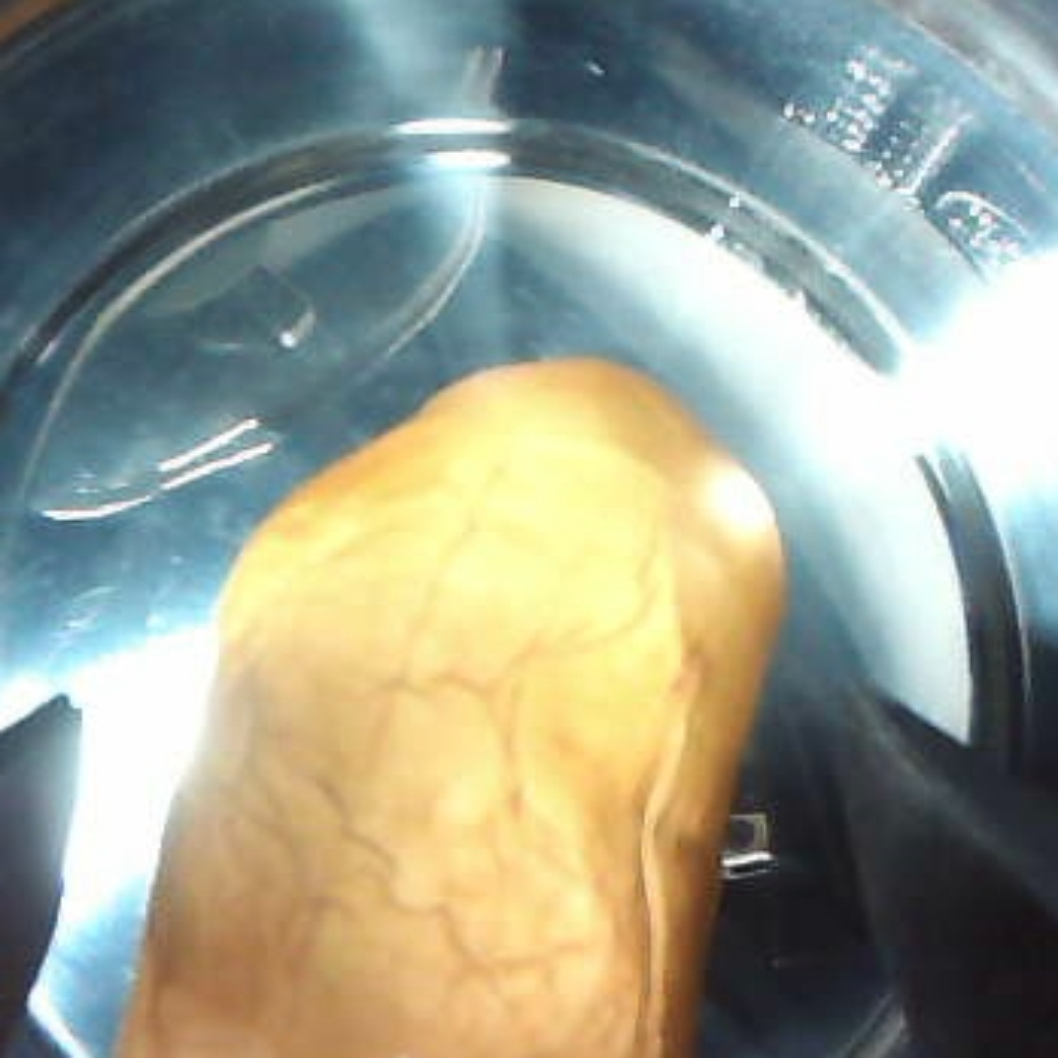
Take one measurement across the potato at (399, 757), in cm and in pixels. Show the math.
Actual span ≈ 4.2 cm
Endpoints: (208, 719), (724, 822)
Apparent span = √((724 - 208)² + (822 - 719)²) = 526 px
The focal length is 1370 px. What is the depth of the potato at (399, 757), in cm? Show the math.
Depth = focal length · actual span / apparent span = 1370 · 4.2 / 526 = 10.9 cm
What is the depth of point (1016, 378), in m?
0.152
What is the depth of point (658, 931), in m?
0.103
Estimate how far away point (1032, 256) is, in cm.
14.3
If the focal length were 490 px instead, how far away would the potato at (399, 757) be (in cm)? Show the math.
Depth = focal length · actual span / apparent span = 490 · 4.2 / 526 = 3.9 cm
